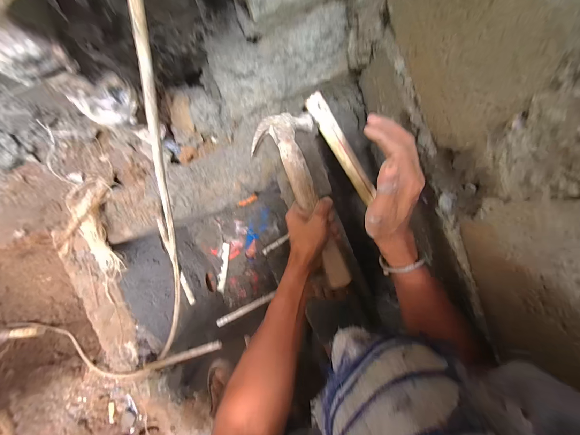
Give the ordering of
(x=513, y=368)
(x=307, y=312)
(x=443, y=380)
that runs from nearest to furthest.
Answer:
(x=443, y=380)
(x=513, y=368)
(x=307, y=312)

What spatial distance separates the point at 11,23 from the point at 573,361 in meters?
0.534

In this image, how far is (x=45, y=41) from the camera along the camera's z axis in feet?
0.739

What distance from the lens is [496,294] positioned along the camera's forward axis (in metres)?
0.279

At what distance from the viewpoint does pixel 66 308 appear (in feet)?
2.850

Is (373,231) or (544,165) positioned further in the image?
(373,231)

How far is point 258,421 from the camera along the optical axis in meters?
0.278

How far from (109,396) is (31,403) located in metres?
0.187

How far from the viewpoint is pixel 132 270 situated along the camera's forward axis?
57.9 centimetres

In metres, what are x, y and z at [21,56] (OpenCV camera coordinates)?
(-0.247, -0.148, 0.227)

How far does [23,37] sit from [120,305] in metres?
0.482

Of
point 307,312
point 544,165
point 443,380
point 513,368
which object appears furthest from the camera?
point 307,312

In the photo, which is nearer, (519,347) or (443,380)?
(443,380)

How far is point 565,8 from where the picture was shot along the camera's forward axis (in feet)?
0.419

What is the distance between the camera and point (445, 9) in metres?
0.204

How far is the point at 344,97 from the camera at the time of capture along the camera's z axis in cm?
51.0

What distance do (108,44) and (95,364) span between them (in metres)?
0.676

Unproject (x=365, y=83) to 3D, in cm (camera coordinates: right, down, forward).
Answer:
(13.0, -23.1, 42.4)

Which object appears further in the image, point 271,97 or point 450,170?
point 271,97

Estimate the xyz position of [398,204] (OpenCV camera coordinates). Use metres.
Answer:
(0.117, -0.014, 0.265)

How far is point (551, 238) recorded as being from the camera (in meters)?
0.183

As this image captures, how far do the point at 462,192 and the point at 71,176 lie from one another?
0.718 metres

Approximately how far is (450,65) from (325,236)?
24.7 centimetres
